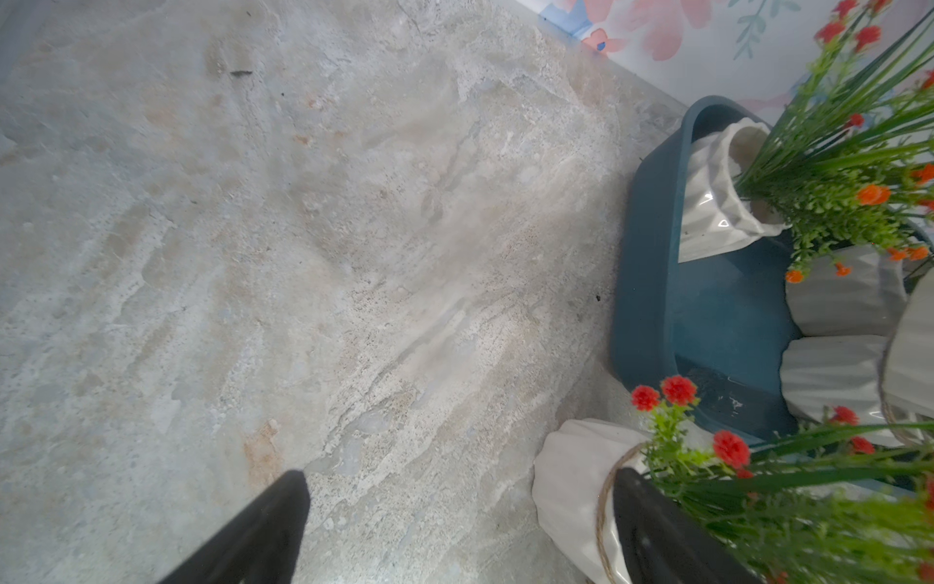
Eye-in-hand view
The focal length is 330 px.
Would the white pot at pixel <721, 224> be right of centre in a horizontally flipped copy of this image?
no
Is there more horizontal room between the potted gypsophila at pixel <799, 534> and the right edge of the photo than between it and the left edge?
no
